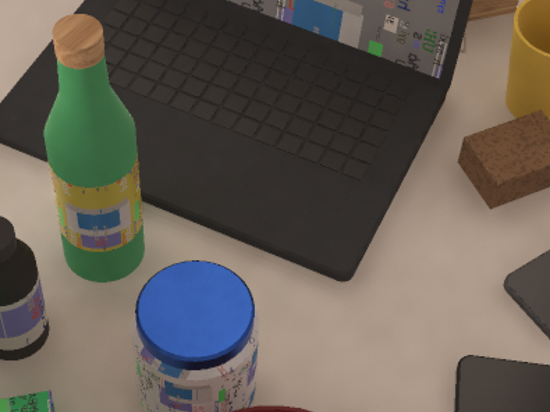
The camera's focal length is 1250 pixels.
1. How far is the bottle @ (3, 290) from me, looking through this camera?
81.8 centimetres
2. How far is the spot at pixel (208, 138) from me, looking through this camera?
99.9 centimetres
3. What depth would a depth sensor at the camera report for the spot at pixel (454, 171)?
100.4 centimetres
4. Is the distance from the camera to the spot at pixel (520, 279) smaller than the distance from the camera to the spot at pixel (183, 365)? Reply YES or NO.
NO
5. Estimate, in the real 3D scene, the distance from the spot at pixel (295, 139) to the bottle @ (3, 290).
28.7 centimetres
6. What depth would a depth sensor at the camera report for the spot at pixel (121, 75)?
103.4 centimetres
7. Measure the spot at pixel (514, 297) to the spot at pixel (520, 279), straight line.
1.6 centimetres
8. Distance of the spot at pixel (295, 139) from camera < 50 centimetres? Reply YES or NO.
NO
